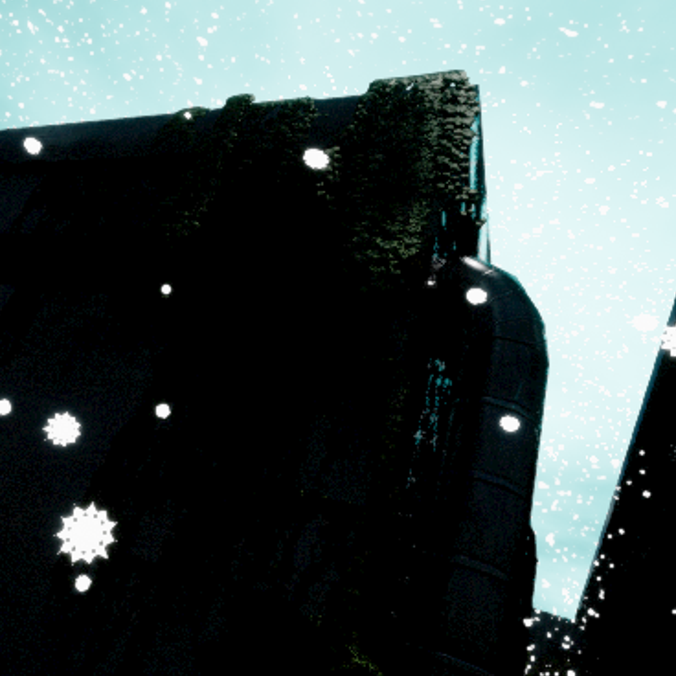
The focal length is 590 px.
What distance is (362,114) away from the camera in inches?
298

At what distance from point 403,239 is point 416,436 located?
257cm

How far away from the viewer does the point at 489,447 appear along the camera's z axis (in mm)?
6247

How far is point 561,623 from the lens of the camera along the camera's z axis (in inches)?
2262

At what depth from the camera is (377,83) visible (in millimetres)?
7831

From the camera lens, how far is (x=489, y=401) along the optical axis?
650 centimetres

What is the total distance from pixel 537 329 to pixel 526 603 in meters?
8.30

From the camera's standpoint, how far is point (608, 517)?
29477mm

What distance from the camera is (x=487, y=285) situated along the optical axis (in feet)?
24.0

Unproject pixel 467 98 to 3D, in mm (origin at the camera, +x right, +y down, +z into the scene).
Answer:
(1516, -2882, 7283)

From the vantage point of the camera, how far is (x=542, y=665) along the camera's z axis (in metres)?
52.3

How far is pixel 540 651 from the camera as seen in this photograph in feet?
185

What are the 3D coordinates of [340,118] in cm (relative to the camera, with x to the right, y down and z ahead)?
(2, -292, 780)

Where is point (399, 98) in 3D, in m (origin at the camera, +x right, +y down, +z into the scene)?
(0.76, -3.05, 7.58)

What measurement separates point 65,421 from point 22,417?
4653 millimetres
